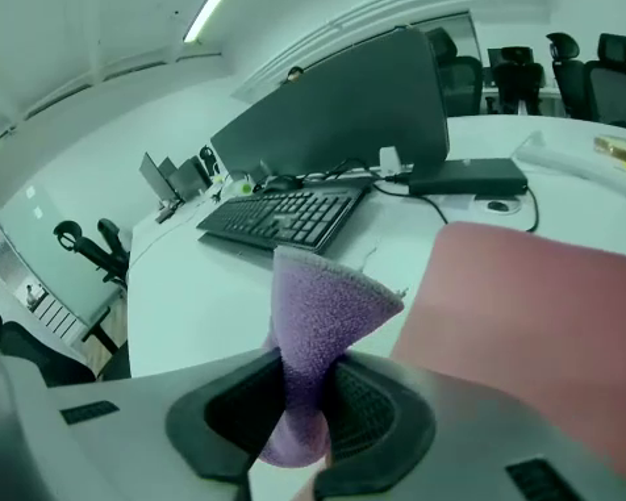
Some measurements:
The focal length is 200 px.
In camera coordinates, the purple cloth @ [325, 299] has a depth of 8.6 cm.
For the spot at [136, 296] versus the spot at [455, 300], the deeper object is the spot at [136, 296].
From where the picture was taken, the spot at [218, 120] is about 335.1 cm away.
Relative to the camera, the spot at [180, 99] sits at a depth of 275.6 cm.
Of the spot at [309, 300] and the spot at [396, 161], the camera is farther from the spot at [396, 161].
